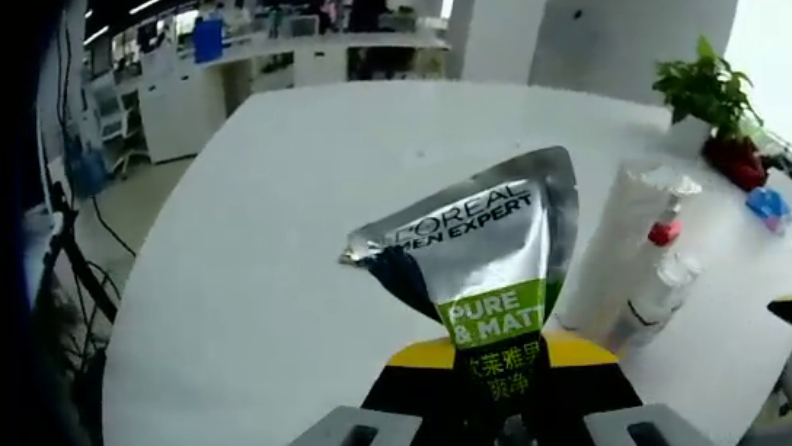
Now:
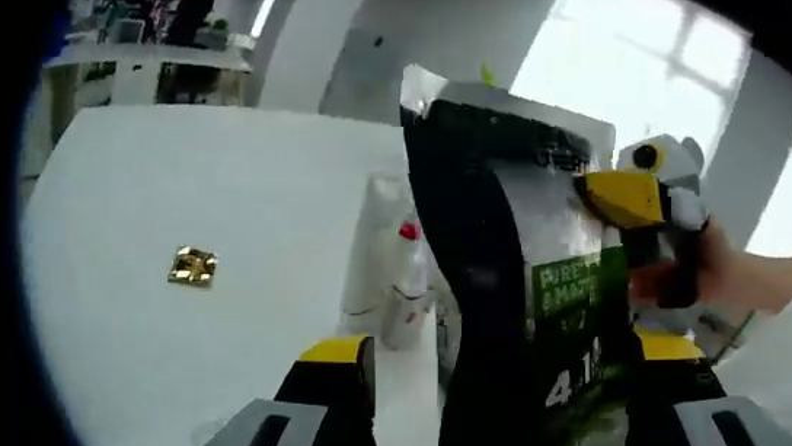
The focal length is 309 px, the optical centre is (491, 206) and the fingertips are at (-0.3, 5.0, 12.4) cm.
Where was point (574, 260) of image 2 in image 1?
out of view
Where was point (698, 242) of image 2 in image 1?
out of view
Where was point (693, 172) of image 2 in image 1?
out of view
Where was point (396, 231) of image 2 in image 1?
[646, 235]
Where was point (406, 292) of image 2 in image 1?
[644, 314]
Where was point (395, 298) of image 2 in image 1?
[628, 320]
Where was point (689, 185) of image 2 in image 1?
out of view
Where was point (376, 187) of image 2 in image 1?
[630, 179]
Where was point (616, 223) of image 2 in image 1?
out of view
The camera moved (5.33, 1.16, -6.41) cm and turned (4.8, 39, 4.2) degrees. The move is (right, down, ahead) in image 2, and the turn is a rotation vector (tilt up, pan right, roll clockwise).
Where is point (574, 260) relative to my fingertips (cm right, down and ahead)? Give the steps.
Match in image 1: out of view, so can't triangulate
Depth ~ 11.1 cm
Right of the camera = (x - centre x) * depth / focal length = (574 - 491) * 11.1 / 309 = 3.0 cm
Down from the camera = (y - centre y) * depth / focal length = (260 - 206) * 11.1 / 309 = 1.9 cm
From the fingertips = (right, down, depth) - fingertips = (3.0, 1.9, 11.1) - (-0.3, 5.0, 12.4) = (3.3, -3.1, -1.3) cm
Is that point where the fingertips would close? no
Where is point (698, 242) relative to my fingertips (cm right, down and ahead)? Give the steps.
Match in image 1: out of view, so can't triangulate
Depth ~ 19.4 cm
Right of the camera ~ 15.6 cm
Down from the camera ~ 2.8 cm
From the fingertips = (right, down, depth) - fingertips = (15.6, 2.8, 19.4) - (-0.3, 5.0, 12.4) = (15.9, -2.2, 7.0) cm
Is that point where the fingertips would close? no
